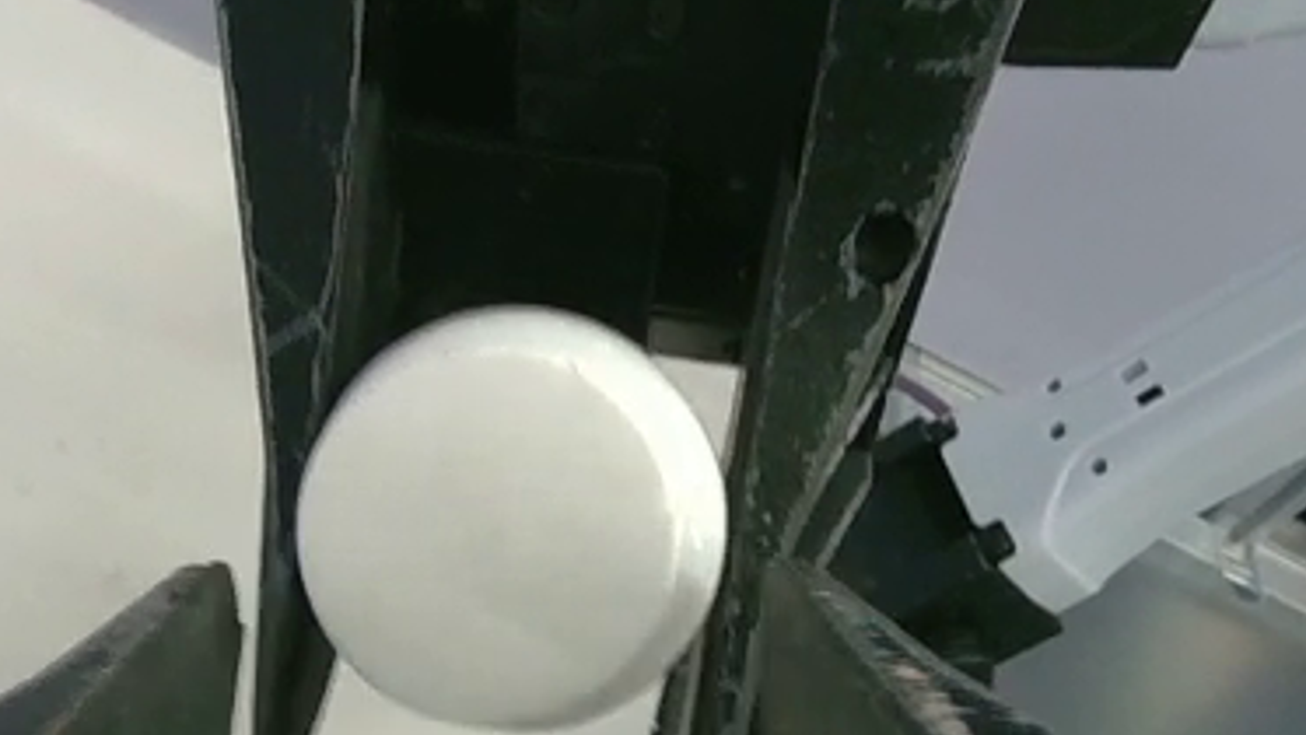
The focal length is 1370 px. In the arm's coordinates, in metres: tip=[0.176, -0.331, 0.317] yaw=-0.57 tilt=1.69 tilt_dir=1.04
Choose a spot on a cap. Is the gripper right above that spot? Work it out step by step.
Cap: at (512, 512)
Going straight down, the gripper lands at: (492, 586)
Gap right in the picture: about -0.004 m
Gap up in the picture: about -0.005 m (measured in the arm's xy plane; from this camera angle, the point appears above the landing spot)
Picture right, in the arm's axes = (cos(yaw), sin(yaw)) = (cos(-0.57), sin(-0.57)) = (0.842, -0.540)
Picture up, in the arm's axes = (-sin(yaw), cos(yaw)) = (0.540, 0.842)
Move = gap right * picture right + gap up * picture up = -0.004 * (0.842, -0.540) + (-0.005) * (0.540, 0.842) = (-0.006, -0.002) m
New position = tip + move = (0.176, -0.331) + (-0.006, -0.002) = (0.170, -0.333) m
Distance to move = sqrt((-0.006)^2 + (-0.002)^2) = 0.006 m
Lined up (within 0.02 m)? 0.006 < 0.02, so yes
